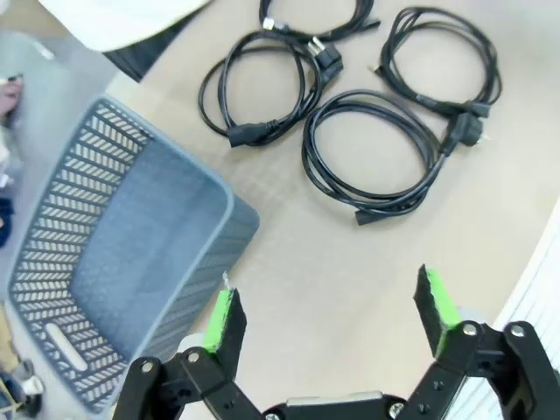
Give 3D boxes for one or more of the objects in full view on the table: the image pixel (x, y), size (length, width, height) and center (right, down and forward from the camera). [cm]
- coiled black power cable: [371, 207]; [15.9, 14.9, 3.5]; [10.4, -7.0, 34.2] cm
- coiled black power cable: [411, 19]; [19.0, 17.0, 3.4]; [22.0, -20.4, 33.6] cm
- coiled black power cable: [318, 63]; [16.8, 15.3, 4.1]; [-2.5, -15.9, 37.5] cm

